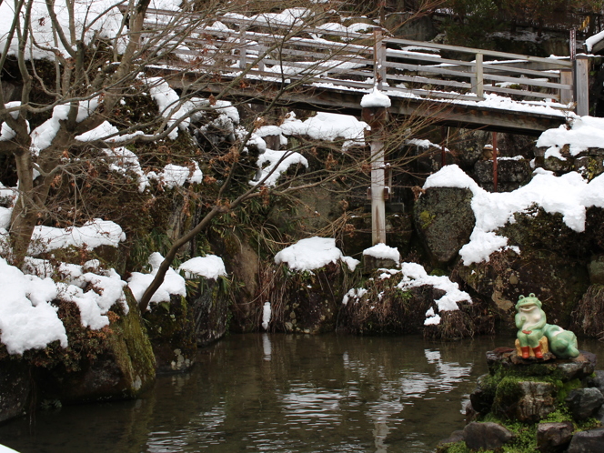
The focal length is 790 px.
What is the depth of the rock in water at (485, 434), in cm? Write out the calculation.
Edges: (464, 435), (514, 435)
Physical span ≈ 41.5 cm
Span in the image = 514 - 464 = 50 px
Depth = focal length × physical span / span in the image = 790 × 41.5 / 50 = 655.7 cm
